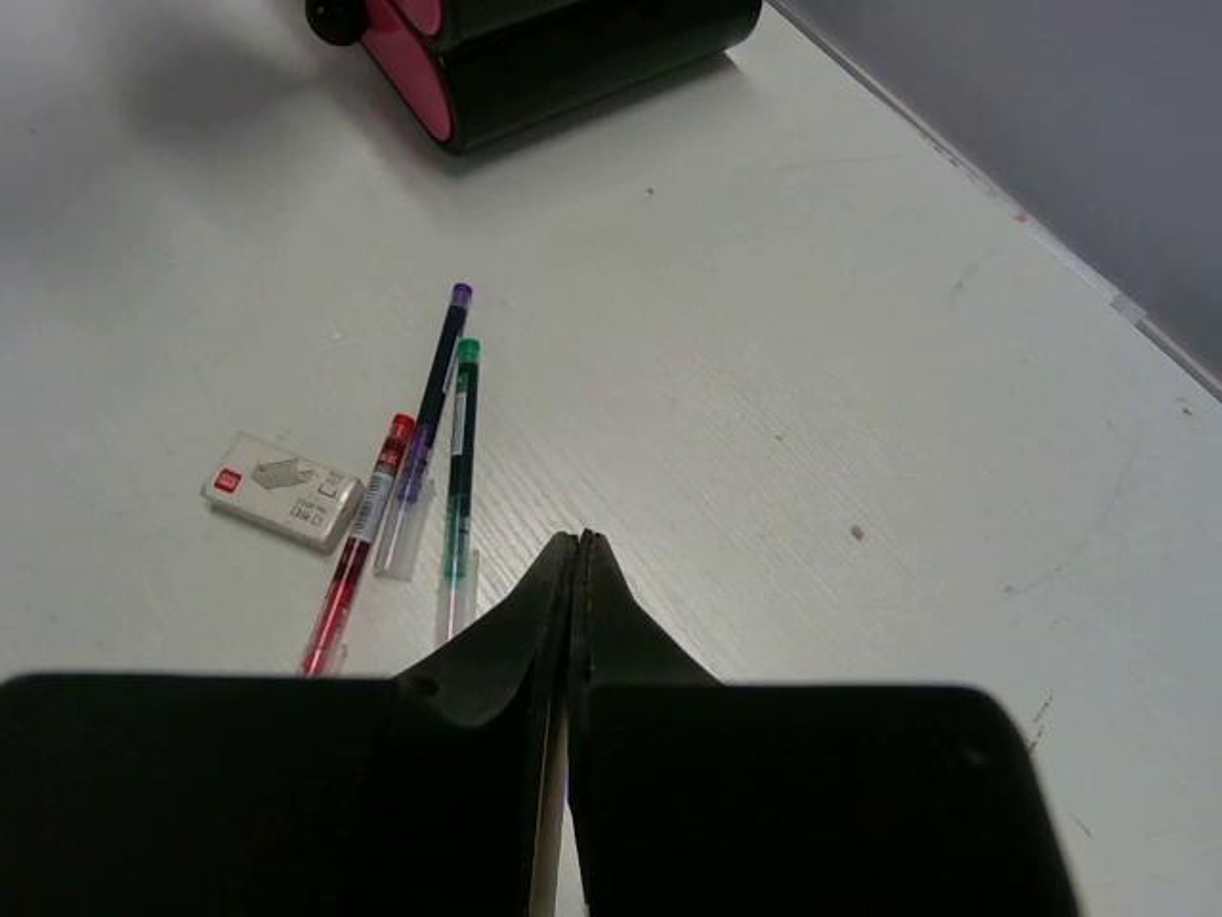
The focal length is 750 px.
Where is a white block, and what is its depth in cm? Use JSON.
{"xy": [281, 491], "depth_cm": 29.4}
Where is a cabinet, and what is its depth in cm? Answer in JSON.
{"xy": [575, 48], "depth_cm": 36.4}
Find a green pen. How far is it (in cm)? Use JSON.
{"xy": [459, 478], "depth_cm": 31.5}
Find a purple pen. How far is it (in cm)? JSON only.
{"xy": [424, 432], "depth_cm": 32.2}
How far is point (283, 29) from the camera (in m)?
0.413
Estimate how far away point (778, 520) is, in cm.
33.3
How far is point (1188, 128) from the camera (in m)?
0.366
